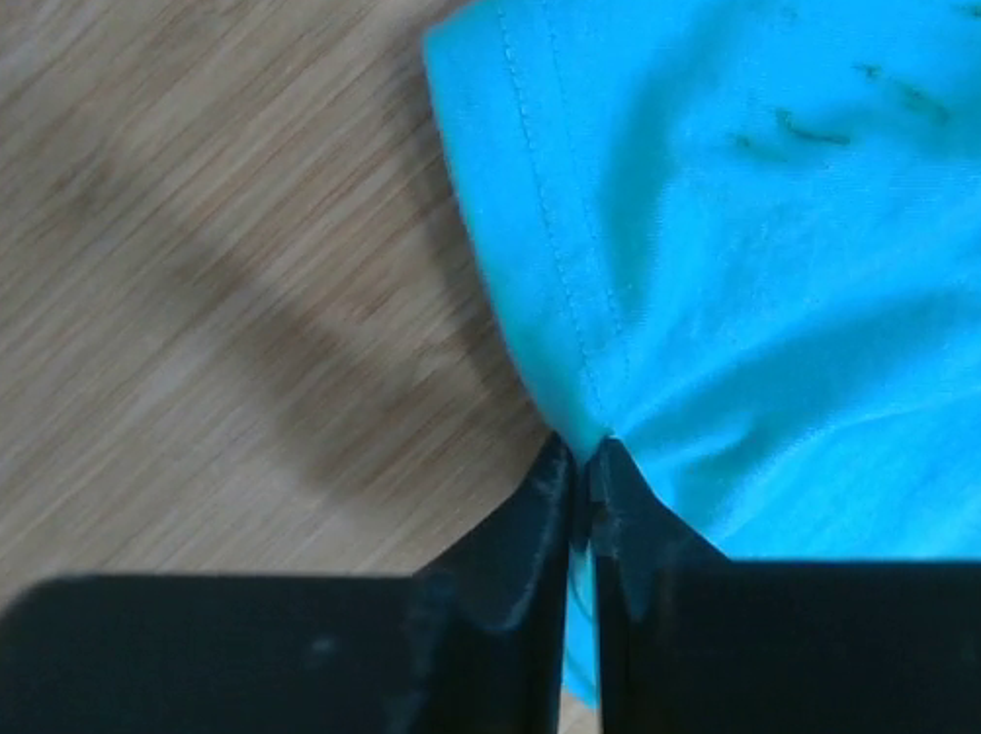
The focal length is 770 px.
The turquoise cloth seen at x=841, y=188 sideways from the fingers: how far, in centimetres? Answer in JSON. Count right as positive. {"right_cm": 4.7}
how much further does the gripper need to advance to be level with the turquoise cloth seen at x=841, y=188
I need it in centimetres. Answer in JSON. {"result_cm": 3.1}
